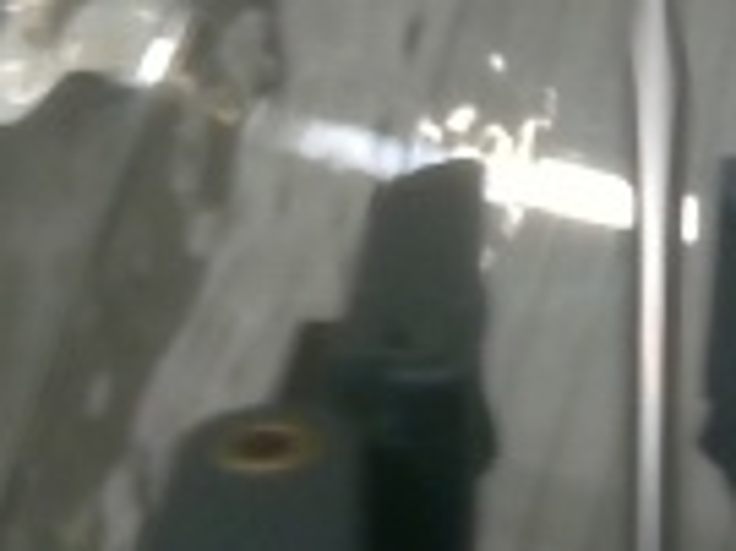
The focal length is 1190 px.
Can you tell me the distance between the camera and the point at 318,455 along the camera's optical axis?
7.5cm

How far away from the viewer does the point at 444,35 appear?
0.683 ft

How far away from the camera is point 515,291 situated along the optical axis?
19.6cm

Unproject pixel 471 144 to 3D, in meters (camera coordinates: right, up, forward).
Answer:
(0.018, 0.023, 0.203)

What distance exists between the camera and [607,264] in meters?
0.19

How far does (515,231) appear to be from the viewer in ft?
0.65

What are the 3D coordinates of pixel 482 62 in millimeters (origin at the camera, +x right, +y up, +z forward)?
(20, 37, 205)

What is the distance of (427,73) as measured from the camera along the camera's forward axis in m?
0.21

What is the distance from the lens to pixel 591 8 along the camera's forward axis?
0.20 meters

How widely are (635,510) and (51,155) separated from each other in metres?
0.10

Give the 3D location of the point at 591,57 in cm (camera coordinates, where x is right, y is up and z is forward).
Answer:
(3.8, 3.7, 19.8)

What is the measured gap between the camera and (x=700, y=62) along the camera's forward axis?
0.19 m

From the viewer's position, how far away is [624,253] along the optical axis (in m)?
0.19
